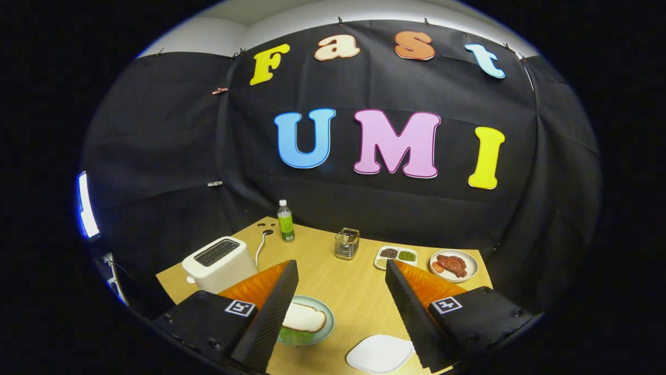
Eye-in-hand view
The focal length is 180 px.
1. Find the depth of the white toaster seen at (220, 263).
36.4 cm
2. Range to the tabletop seen at (343, 285)?
49.7 cm
3. Give me the range from the camera to point (461, 211).
64.2 cm
4. For point (311, 174) and the green plate seen at (328, 318), whose distance to the camera is larger?
point (311, 174)
5. Please report the distance between the lens and the bread slice seen at (305, 318).
33.1 cm
